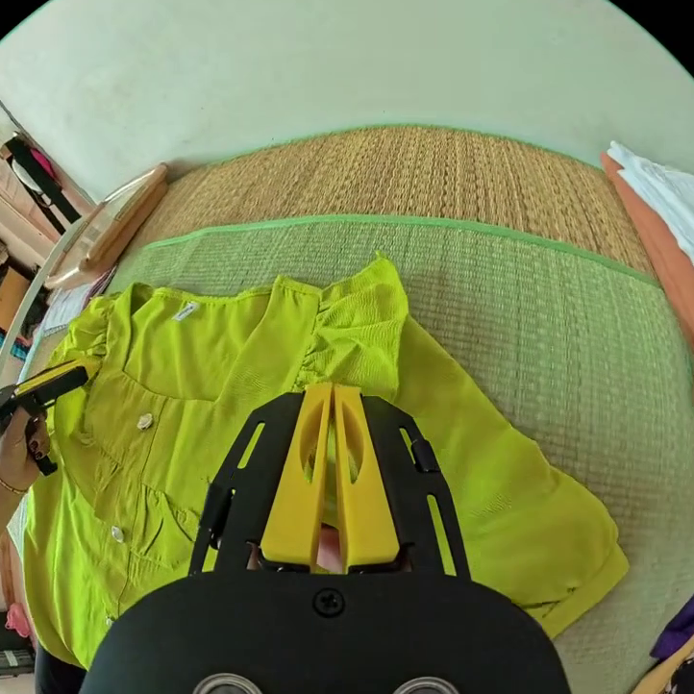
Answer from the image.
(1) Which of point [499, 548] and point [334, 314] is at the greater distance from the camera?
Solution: Point [334, 314] is the more distant one.
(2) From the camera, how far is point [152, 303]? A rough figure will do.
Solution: Roughly 29 cm.
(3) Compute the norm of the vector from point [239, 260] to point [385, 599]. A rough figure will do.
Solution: Just about 33 cm.
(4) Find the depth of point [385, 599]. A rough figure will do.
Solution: It's roughly 4 cm from the lens.
